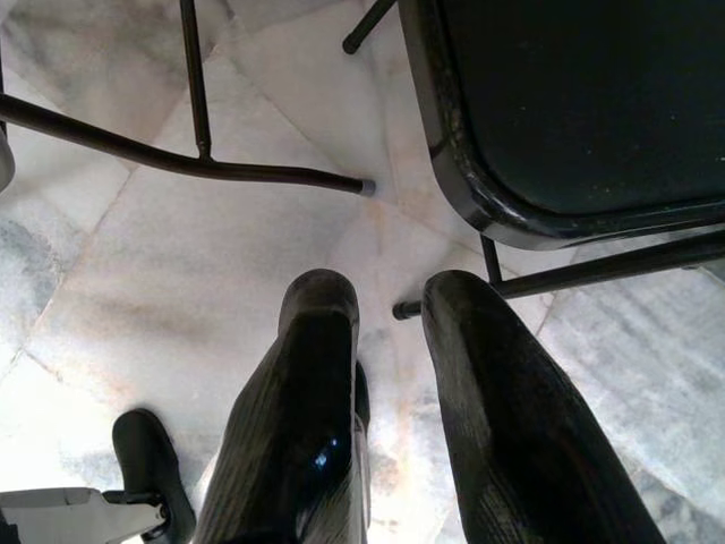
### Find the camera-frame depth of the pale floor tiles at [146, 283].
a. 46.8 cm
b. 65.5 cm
b. 65.5 cm

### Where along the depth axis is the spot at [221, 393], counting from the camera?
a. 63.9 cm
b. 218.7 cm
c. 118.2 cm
a. 63.9 cm

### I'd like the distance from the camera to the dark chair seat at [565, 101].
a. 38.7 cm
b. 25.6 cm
b. 25.6 cm

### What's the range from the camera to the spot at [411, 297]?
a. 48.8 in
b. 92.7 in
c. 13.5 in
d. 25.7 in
d. 25.7 in

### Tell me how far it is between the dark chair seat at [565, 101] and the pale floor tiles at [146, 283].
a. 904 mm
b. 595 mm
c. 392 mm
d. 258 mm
b. 595 mm

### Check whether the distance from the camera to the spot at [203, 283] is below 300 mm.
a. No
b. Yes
a. No

